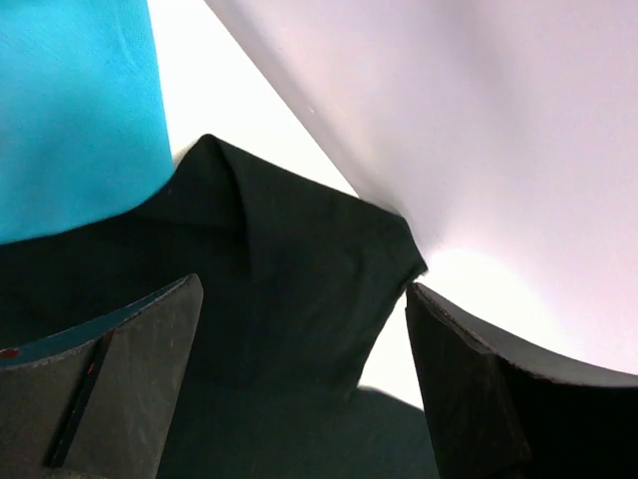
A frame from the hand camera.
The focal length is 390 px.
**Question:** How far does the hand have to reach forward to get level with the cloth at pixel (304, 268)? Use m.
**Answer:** Looks like 0.064 metres.

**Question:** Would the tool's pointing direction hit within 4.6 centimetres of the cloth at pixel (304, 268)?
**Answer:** no

